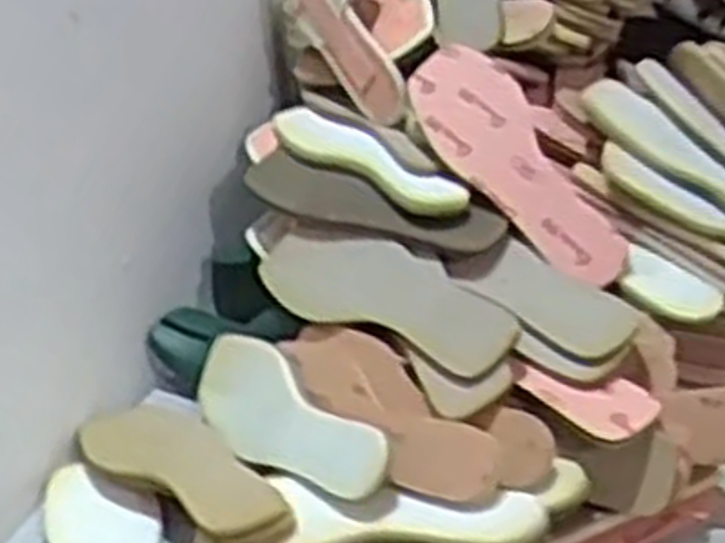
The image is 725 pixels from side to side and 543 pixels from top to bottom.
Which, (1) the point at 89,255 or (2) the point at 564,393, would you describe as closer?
(2) the point at 564,393

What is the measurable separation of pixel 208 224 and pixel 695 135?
0.424 meters

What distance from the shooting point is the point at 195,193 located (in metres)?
1.142

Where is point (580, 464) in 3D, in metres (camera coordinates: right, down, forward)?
(0.145, 0.128, 0.858)

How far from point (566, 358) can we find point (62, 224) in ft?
1.424

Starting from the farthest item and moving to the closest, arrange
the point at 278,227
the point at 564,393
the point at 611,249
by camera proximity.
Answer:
the point at 278,227 → the point at 611,249 → the point at 564,393

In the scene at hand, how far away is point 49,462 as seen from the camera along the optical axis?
1028 mm

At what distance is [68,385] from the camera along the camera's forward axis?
41.42 inches

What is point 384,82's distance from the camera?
40.78 inches

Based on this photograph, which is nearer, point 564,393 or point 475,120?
point 564,393

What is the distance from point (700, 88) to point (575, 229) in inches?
7.45

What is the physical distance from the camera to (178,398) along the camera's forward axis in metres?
1.073

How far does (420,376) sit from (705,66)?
36.4 centimetres

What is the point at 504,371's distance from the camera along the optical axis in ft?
2.825

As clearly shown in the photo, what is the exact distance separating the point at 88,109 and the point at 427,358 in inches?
14.18

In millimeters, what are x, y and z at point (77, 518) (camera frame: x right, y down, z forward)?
(-214, 185, 962)

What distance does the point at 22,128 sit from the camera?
1.007 meters

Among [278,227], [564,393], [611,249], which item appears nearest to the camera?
[564,393]

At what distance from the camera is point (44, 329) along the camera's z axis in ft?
3.423

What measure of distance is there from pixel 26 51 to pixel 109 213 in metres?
0.161

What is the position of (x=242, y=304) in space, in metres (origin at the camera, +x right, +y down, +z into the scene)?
(-0.105, 0.029, 1.122)

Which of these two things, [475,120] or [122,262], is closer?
[475,120]

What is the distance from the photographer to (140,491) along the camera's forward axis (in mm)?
965
